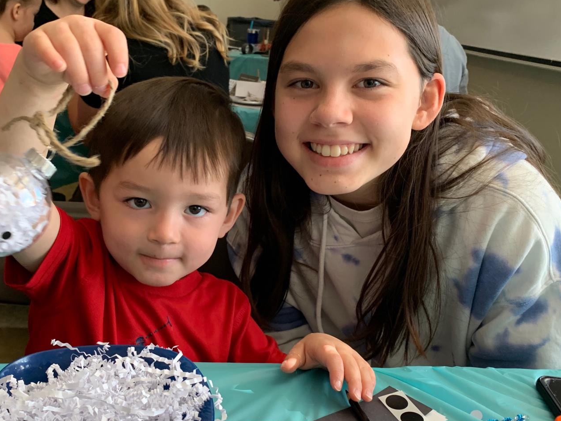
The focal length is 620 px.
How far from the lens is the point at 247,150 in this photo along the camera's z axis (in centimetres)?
143

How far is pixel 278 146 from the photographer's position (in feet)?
3.63

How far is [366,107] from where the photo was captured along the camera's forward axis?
1.00 m

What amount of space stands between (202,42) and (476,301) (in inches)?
60.5

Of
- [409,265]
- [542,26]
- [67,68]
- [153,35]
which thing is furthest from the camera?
[542,26]

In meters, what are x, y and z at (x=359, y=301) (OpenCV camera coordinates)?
(0.15, 0.17, 1.17)

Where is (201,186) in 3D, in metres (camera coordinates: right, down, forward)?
(-0.12, -0.04, 0.94)

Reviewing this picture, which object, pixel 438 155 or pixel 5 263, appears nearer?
pixel 5 263

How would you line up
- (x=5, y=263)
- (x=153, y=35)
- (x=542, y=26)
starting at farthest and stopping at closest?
(x=542, y=26) → (x=153, y=35) → (x=5, y=263)

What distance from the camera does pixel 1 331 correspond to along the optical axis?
223cm

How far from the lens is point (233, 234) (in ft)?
4.17

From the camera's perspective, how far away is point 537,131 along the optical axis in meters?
3.06

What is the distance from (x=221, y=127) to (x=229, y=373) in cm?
41

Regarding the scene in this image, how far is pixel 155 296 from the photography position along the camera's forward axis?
998 millimetres

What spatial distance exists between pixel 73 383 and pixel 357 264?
2.38 ft

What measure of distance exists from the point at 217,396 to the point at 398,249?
0.58m

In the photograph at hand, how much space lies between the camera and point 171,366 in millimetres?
635

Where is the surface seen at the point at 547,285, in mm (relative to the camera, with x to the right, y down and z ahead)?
(449, 127, 1069)

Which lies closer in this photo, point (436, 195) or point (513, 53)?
point (436, 195)

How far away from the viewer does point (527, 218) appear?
108 cm

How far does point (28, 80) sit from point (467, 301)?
811 millimetres

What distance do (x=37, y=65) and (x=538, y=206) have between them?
0.83m
